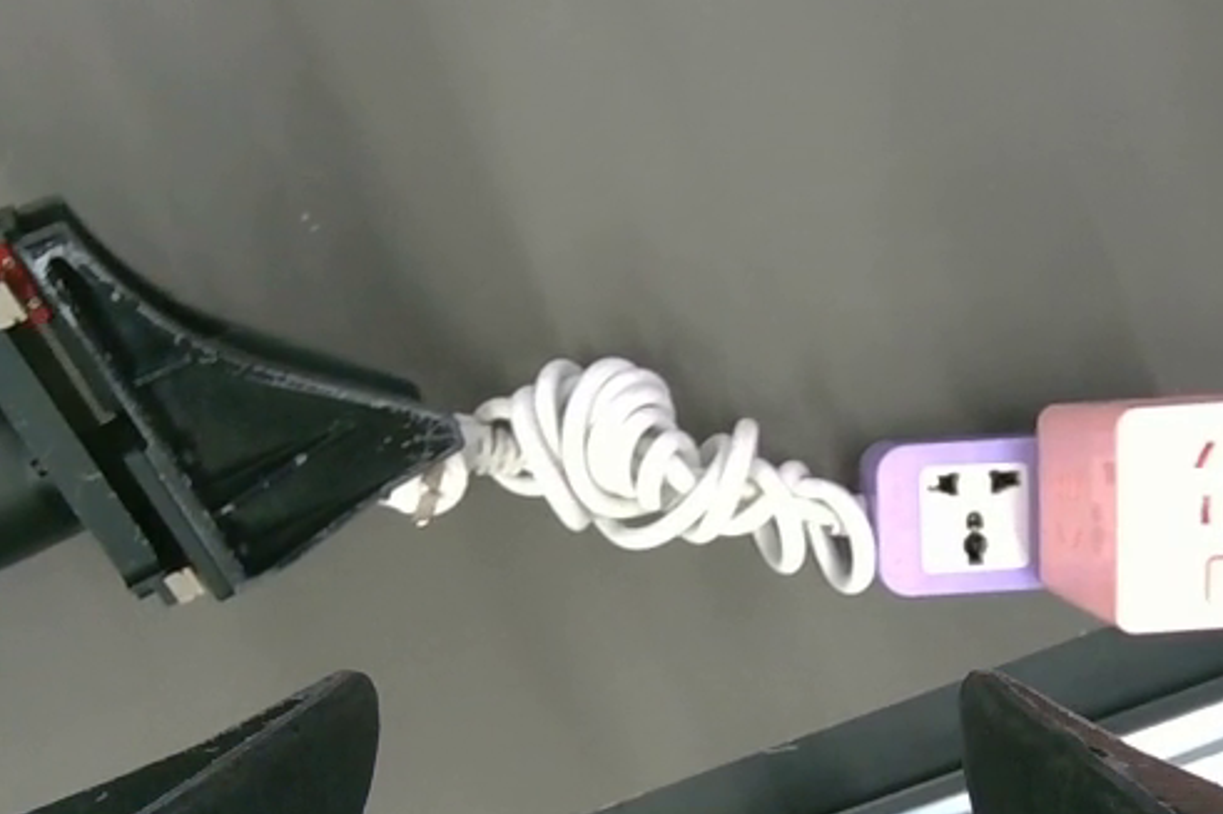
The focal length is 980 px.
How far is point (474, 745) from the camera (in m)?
0.372
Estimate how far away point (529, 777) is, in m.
0.373
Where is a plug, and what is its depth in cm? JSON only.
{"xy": [952, 504], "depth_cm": 31.2}
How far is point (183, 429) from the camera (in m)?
0.249
